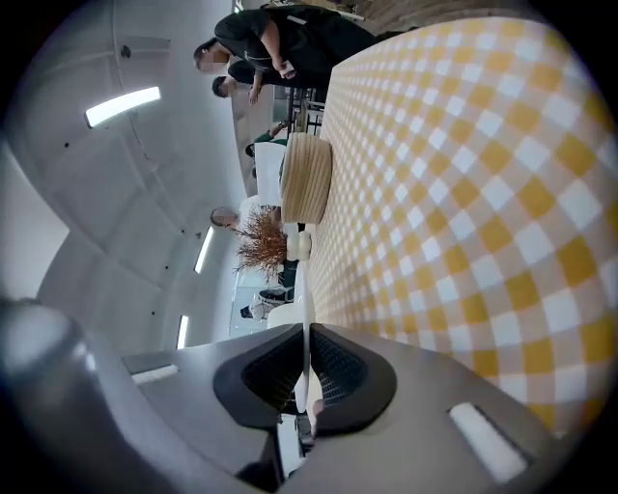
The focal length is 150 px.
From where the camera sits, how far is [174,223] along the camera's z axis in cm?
266.1

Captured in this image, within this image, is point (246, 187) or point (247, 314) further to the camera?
point (246, 187)

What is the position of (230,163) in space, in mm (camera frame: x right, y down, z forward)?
(-1883, -2042, 2948)

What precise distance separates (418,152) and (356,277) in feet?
0.389

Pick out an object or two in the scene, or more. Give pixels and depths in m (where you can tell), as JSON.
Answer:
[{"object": "plate", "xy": [304, 289]}, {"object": "basket", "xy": [306, 178], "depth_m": 0.248}]

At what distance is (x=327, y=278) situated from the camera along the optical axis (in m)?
0.260

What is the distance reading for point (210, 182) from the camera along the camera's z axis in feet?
10.613

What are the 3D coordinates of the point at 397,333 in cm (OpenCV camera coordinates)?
(5.7, 5.4, 7.8)

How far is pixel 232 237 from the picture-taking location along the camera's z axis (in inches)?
174.60

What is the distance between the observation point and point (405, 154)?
0.243 ft

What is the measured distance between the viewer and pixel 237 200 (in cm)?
382.3

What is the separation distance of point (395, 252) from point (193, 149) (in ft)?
13.999

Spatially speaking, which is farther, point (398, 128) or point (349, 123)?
point (349, 123)

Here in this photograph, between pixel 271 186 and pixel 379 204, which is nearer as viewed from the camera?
pixel 379 204

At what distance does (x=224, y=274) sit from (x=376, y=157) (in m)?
4.414

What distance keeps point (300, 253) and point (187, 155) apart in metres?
4.161

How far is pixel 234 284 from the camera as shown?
3621mm

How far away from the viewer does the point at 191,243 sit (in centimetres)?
328.9
